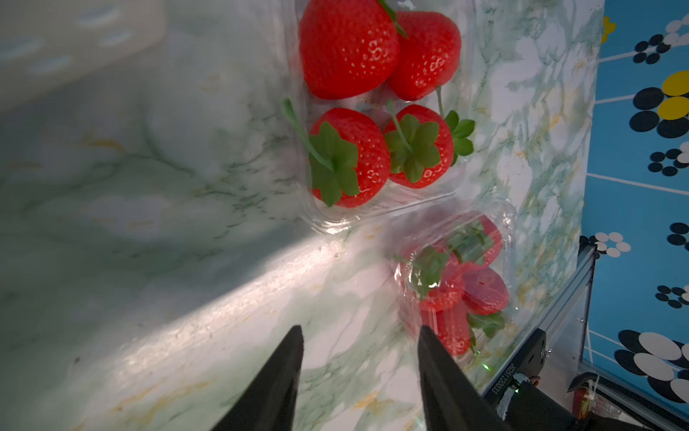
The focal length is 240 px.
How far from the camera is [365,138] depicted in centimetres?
9.8

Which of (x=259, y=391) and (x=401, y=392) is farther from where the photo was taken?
(x=401, y=392)

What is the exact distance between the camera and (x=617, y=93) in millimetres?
361

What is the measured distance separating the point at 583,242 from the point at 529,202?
30.8 centimetres

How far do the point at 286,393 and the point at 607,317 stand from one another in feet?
2.226

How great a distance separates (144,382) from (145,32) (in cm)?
12.4

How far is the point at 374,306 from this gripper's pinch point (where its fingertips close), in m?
0.071

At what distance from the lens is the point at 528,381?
0.308 m

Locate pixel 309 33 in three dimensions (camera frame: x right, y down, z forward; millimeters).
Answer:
(-18, -62, 94)

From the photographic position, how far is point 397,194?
0.517 feet

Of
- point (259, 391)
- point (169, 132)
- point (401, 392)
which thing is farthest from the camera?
point (401, 392)

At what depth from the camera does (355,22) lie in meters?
0.090

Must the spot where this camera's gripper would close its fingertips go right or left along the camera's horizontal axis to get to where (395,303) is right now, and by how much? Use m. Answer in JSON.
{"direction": "right", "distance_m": 0.030}

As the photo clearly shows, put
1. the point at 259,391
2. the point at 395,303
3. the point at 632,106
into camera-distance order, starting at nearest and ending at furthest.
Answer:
the point at 259,391, the point at 395,303, the point at 632,106

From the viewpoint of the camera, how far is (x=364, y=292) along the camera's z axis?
15.6 centimetres

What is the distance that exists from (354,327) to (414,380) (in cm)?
9.6

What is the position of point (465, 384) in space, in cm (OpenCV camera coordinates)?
(3.1, 4.7, 6.7)

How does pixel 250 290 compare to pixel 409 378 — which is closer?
pixel 250 290

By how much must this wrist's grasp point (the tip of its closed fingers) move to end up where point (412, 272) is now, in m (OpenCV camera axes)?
(0.032, -0.014, 0.041)

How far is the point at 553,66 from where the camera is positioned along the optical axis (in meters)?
0.245

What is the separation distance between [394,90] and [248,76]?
0.070 metres

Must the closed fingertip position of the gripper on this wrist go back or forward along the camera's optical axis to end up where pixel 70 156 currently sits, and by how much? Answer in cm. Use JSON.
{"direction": "back", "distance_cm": 1.9}

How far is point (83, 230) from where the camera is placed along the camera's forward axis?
0.266ft

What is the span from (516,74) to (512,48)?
0.070 feet

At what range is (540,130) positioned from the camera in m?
0.254

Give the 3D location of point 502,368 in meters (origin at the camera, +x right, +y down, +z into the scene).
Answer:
(0.188, 0.198, 0.308)
